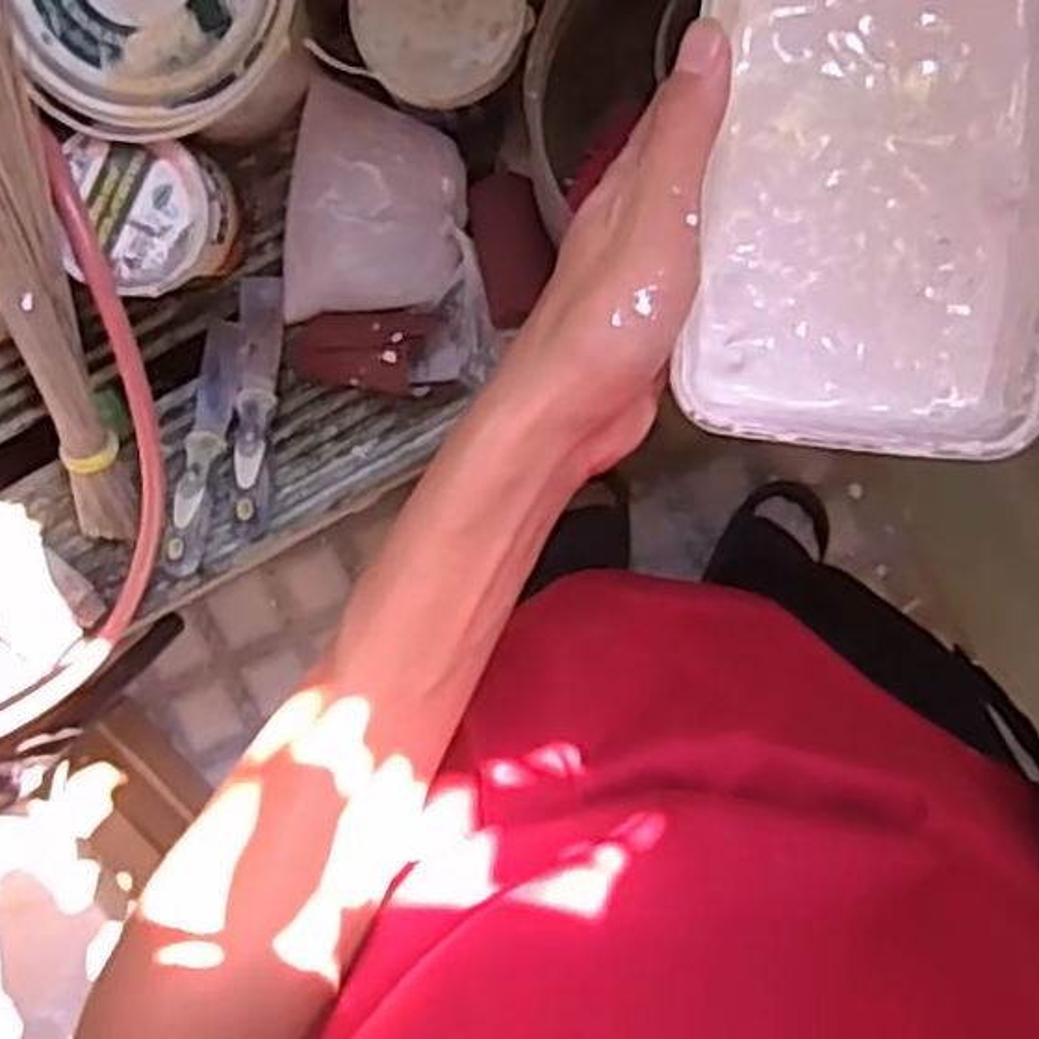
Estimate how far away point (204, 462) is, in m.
0.882
